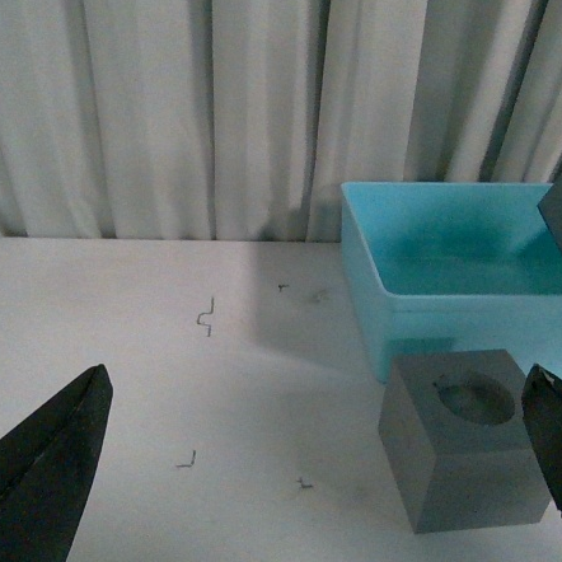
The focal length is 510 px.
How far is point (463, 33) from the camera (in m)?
0.547
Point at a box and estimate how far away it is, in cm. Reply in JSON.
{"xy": [454, 266], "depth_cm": 63.0}
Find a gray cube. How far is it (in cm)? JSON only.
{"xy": [454, 435], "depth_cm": 30.9}
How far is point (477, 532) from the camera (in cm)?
34.2
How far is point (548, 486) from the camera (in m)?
0.092
